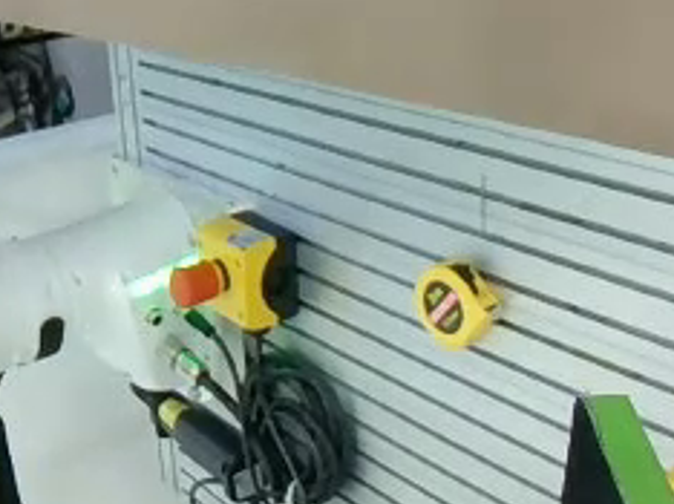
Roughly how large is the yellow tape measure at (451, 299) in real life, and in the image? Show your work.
Actual size ≈ 5.9 cm
Opposite edges: (427, 269), (479, 334)
Size in the image = √((479 - 427)² + (334 - 269)²) = 83 px
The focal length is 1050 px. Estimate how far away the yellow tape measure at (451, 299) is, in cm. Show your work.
Depth = focal length · actual size / size in the image = 1050 · 5.9 / 83 = 74.6 cm
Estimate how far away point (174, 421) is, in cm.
108.9
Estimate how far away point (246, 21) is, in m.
0.630
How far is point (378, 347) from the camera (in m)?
0.831
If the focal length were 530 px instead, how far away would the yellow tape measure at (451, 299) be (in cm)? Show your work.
Depth = focal length · actual size / size in the image = 530 · 5.9 / 83 = 37.7 cm
